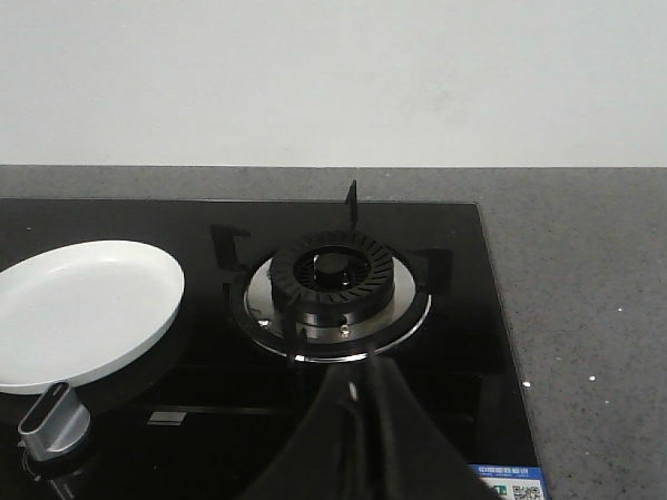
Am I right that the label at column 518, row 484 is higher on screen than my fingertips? No.
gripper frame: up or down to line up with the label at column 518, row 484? You'd move down.
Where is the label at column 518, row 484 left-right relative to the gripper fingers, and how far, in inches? It comes to 3.8 inches right.
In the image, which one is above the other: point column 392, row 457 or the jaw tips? The jaw tips appear above point column 392, row 457 in the image.
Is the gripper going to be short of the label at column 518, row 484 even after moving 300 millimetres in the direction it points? No
